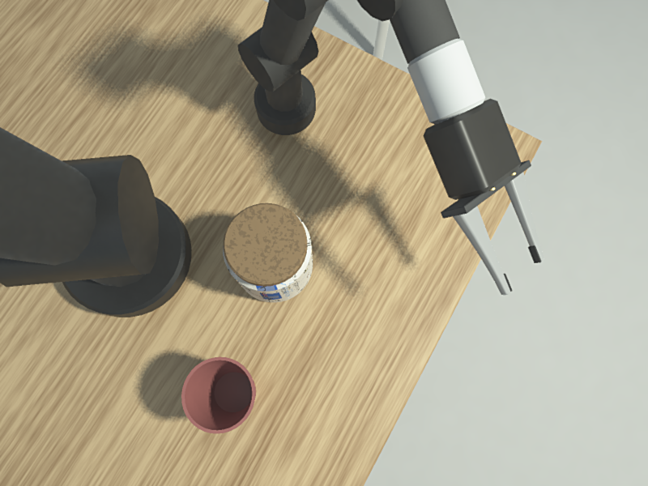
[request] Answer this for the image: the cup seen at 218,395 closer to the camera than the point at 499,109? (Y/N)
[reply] N
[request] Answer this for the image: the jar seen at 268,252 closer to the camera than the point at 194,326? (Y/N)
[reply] Y
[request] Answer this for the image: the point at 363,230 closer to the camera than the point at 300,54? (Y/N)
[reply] N
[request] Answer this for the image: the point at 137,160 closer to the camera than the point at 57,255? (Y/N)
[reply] N
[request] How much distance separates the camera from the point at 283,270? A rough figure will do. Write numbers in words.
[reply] fifty centimetres
